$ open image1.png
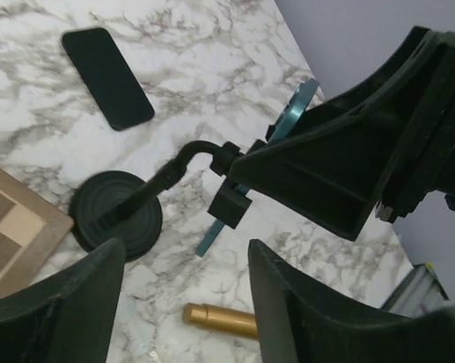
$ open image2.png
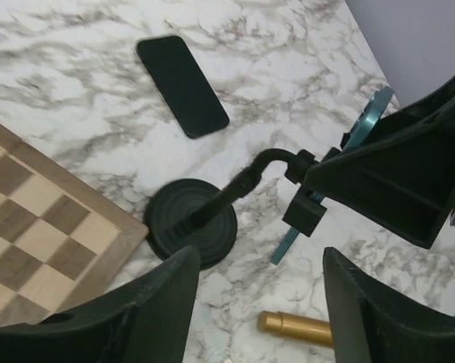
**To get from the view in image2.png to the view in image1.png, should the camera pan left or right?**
right

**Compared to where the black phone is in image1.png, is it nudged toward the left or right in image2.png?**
right

